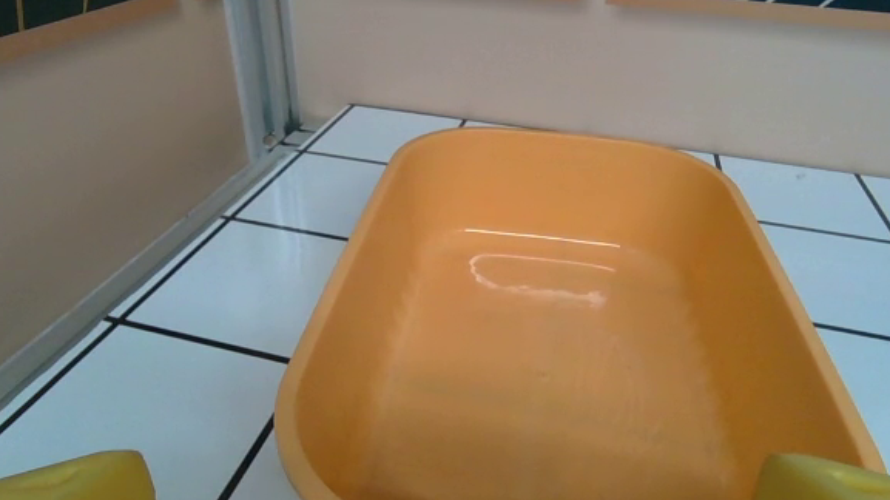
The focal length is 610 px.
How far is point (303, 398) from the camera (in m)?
0.175
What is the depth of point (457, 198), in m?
0.339
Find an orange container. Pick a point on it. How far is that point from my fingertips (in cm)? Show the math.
Where the fingertips would meet: pixel (453, 483), depth: about 9.4 cm
Orange container: pixel (559, 357), depth: about 27.5 cm
Ahead = object depth - fingertip depth = 27.5 - 9.4 = 18.1 cm
Right of the fingertips: about 5.0 cm
Down from the fingertips: about 0.9 cm
Distance = sqrt(ahead^2 + right^2 + down^2) = sqrt(18.1^2 + 5.0^2 + 0.9^2) = 18.8 cm
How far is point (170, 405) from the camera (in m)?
0.249
